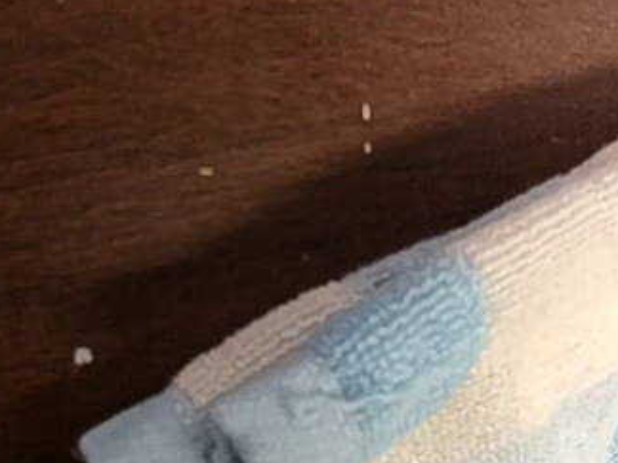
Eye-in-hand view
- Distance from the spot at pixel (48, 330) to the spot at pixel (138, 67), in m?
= 0.040
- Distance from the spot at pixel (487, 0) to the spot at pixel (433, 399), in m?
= 0.073
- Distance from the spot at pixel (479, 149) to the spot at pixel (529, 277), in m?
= 0.028
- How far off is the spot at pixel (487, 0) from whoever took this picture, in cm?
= 11.4
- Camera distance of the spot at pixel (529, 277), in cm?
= 9.5
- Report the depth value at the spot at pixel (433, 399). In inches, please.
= 3.5
